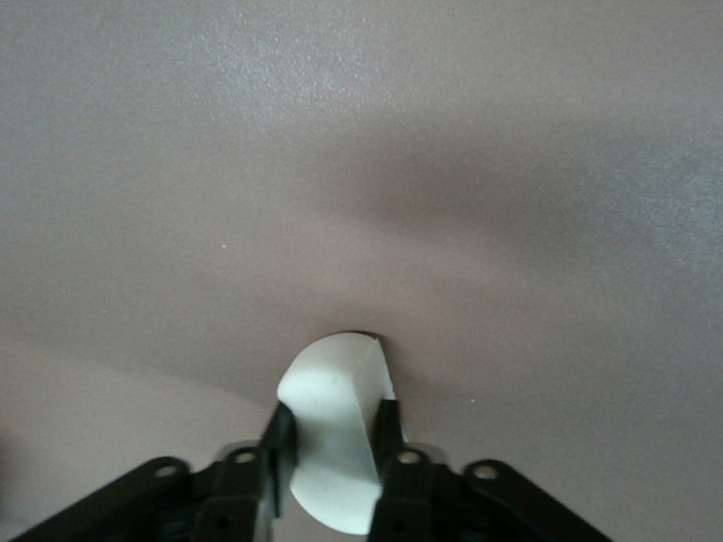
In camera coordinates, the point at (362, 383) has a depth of 14.4 centimetres.
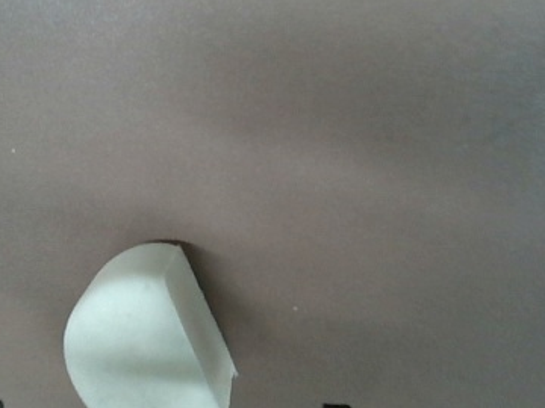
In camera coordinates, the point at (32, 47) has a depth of 17.8 centimetres.
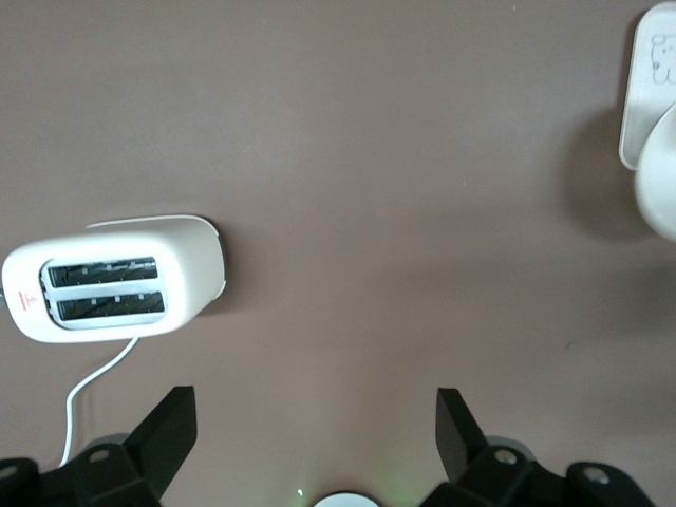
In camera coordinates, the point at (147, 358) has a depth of 66.8 centimetres.
